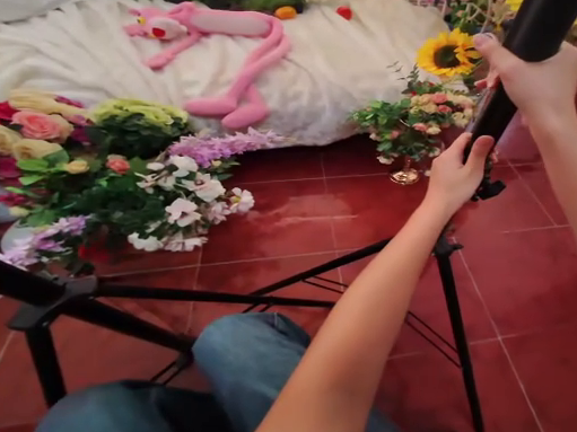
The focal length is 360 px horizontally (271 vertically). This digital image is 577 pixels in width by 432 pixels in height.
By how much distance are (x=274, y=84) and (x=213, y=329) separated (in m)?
1.149

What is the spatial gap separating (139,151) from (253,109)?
0.400 m

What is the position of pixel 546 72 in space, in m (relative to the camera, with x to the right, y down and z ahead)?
(0.196, -0.147, 0.224)

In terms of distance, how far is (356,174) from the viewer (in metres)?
1.589

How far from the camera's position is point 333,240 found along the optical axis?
132.6 centimetres

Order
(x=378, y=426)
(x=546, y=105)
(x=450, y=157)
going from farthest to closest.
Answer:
(x=378, y=426), (x=450, y=157), (x=546, y=105)

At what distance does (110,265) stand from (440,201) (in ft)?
3.086

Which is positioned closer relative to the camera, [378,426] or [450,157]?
[450,157]

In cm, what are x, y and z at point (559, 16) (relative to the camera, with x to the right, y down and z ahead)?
(18.6, -18.7, 19.4)

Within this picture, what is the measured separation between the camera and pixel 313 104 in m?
1.337

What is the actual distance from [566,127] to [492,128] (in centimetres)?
9.2

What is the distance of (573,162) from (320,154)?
4.854 ft

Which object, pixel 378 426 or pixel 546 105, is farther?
pixel 378 426

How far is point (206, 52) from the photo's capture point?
1.543 metres

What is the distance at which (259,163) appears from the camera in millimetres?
1726

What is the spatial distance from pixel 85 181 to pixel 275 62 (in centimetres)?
83.9

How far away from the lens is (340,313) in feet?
0.923

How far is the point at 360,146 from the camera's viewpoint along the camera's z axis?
64.15 inches

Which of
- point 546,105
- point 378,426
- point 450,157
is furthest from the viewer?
point 378,426

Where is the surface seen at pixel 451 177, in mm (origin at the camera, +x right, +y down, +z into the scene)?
(173, -52, 360)

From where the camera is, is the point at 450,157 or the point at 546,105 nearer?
the point at 546,105

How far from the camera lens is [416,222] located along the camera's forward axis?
0.344 metres

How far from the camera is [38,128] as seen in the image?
3.995 ft
